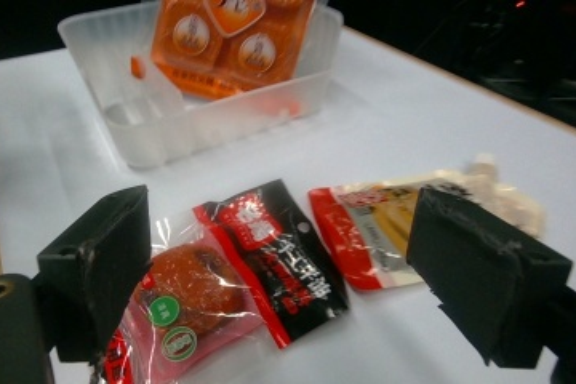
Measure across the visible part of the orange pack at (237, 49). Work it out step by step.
Physical size ≈ 15.0 cm
Edge pixels: (152, 49), (300, 49)
Size in pixels = 300 - 152 = 148 px
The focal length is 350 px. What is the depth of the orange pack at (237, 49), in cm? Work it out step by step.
Depth = focal length × physical size / size in pixels = 350 × 15.0 / 148 = 35.5 cm
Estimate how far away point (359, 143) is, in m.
0.333
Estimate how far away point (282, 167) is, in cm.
30.8
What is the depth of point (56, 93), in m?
0.402
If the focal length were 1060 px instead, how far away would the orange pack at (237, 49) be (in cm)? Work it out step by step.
Depth = focal length × physical size / size in pixels = 1060 × 15.0 / 148 = 107.4 cm
